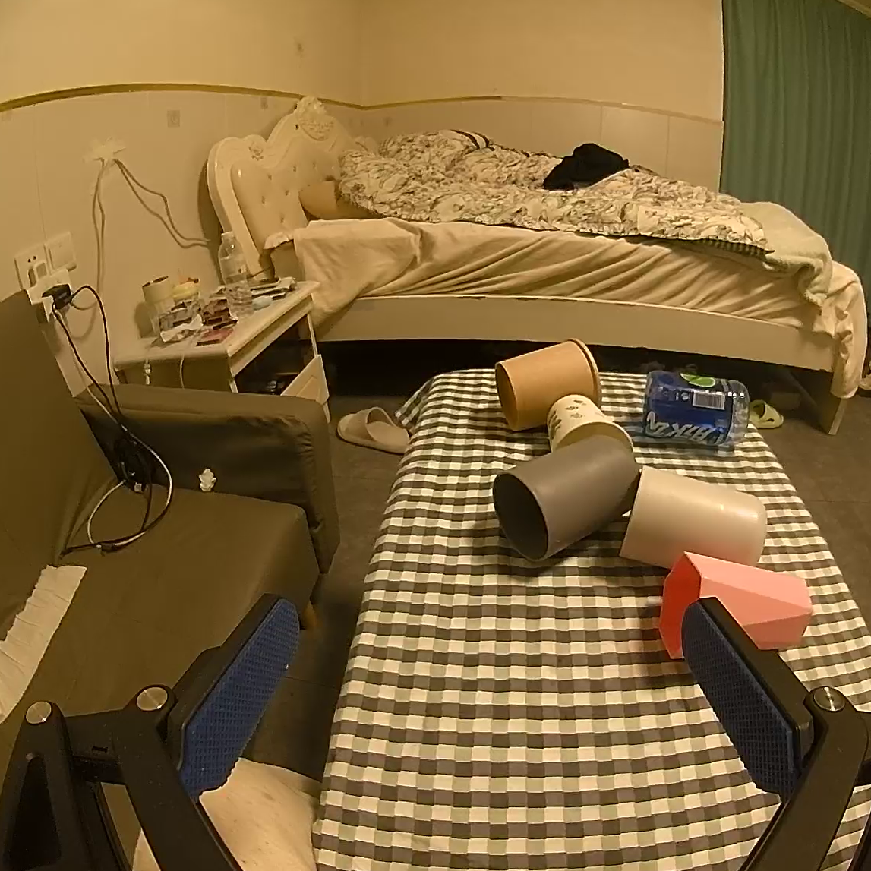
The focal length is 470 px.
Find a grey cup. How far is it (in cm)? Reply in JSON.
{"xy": [553, 500], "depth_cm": 31.9}
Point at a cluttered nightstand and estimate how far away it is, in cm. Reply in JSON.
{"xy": [250, 356], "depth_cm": 94.8}
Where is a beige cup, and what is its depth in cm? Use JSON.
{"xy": [533, 380], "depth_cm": 44.8}
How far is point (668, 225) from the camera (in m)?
1.129
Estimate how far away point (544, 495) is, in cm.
31.7
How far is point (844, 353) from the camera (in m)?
1.186
